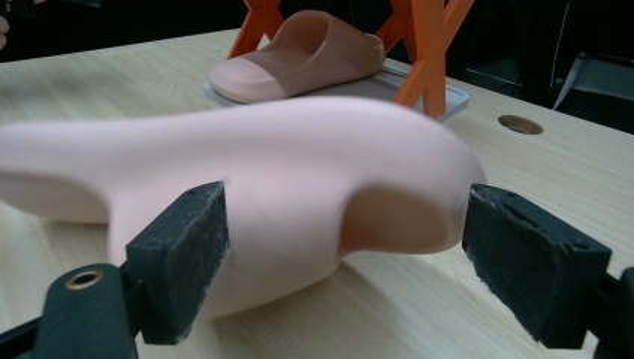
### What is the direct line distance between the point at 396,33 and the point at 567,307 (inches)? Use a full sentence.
The vector from the point at 396,33 to the point at 567,307 has a length of 18.2 inches.

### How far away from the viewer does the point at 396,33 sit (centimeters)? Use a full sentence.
From where the picture was taken, the point at 396,33 is about 45.9 centimeters away.

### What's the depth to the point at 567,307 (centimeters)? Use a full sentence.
The point at 567,307 lies at roughly 6.4 centimeters from the camera.

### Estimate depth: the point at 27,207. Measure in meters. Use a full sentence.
The depth of the point at 27,207 is 0.193 meters.

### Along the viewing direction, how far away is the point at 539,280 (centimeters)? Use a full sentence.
The camera is separated from the point at 539,280 by 6.8 centimeters.

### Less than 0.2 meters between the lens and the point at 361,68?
no

